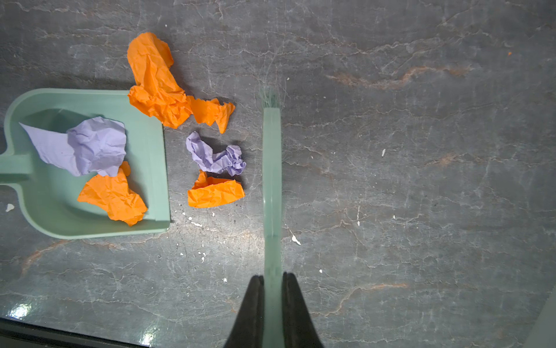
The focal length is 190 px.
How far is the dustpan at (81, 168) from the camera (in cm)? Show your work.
True span ≈ 15.0 cm
Endpoints: (76, 90), (87, 237)
Apparent span = √((87 - 76)² + (237 - 90)²) = 147 px
Depth = focal length × true span / apparent span = 190 × 15.0 / 147 = 19.4 cm
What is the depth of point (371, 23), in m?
0.217
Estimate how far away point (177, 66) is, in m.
0.209
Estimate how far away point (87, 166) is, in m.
0.211
